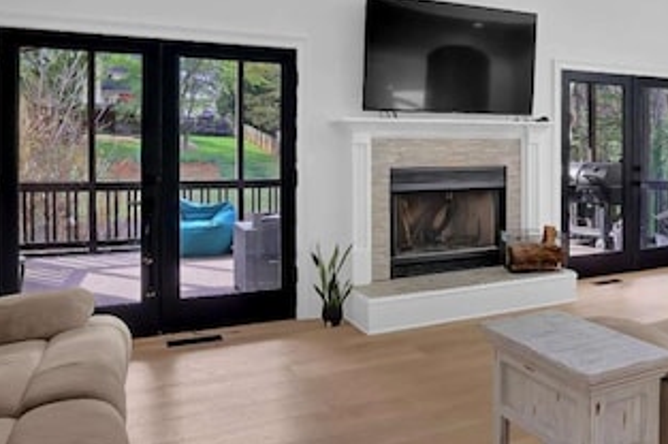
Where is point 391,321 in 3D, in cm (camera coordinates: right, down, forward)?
(45, 72, 462)

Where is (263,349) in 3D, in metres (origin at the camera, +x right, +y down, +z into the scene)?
(-0.42, 0.82, 4.37)

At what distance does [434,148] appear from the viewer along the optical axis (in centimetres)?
513

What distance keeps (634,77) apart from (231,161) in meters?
4.10

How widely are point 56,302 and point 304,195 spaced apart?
208cm

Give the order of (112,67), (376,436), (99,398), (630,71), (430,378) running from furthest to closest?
1. (630,71)
2. (112,67)
3. (430,378)
4. (376,436)
5. (99,398)

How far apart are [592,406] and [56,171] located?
12.7 ft

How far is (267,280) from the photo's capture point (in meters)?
5.01

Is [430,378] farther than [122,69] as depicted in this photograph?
No

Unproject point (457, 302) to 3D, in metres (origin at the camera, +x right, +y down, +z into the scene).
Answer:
(0.97, 0.61, 4.78)

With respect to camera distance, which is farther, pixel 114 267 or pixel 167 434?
pixel 114 267

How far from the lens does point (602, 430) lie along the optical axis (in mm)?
1788

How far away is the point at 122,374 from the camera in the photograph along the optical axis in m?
2.73

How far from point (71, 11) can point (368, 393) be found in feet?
10.1

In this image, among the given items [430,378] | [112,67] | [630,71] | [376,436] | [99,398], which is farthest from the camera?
[630,71]

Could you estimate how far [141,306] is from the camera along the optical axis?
477 centimetres

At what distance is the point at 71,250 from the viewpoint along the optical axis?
463 cm

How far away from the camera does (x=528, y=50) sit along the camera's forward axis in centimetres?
533

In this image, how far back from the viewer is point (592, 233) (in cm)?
603

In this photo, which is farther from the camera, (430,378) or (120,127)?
(120,127)

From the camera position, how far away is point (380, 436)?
9.61 feet

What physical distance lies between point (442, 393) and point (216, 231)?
229cm

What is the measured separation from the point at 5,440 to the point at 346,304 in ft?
9.94
